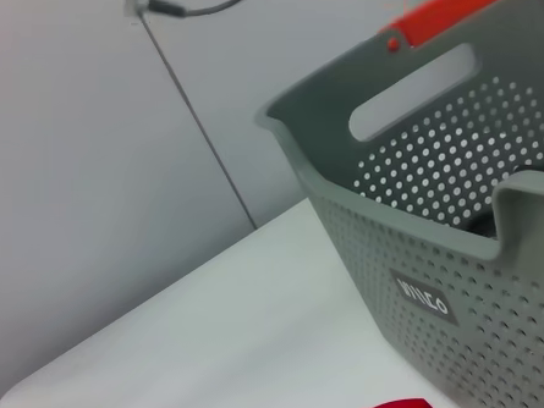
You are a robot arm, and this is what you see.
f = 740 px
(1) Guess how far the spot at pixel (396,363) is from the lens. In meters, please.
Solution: 0.527 m.
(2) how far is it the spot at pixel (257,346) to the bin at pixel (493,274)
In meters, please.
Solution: 0.365 m.
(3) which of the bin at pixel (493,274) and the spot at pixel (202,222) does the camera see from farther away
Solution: The spot at pixel (202,222).
